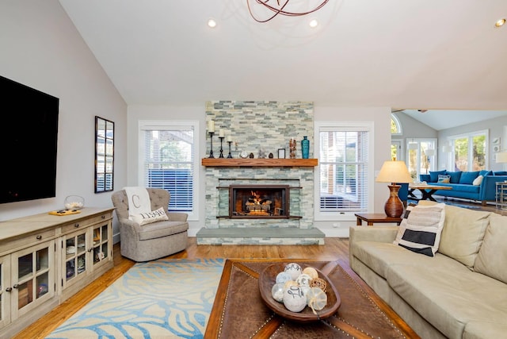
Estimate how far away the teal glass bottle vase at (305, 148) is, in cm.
418.4
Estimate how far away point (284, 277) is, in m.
1.561
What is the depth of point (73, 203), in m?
2.910
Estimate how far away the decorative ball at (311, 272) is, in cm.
165.5
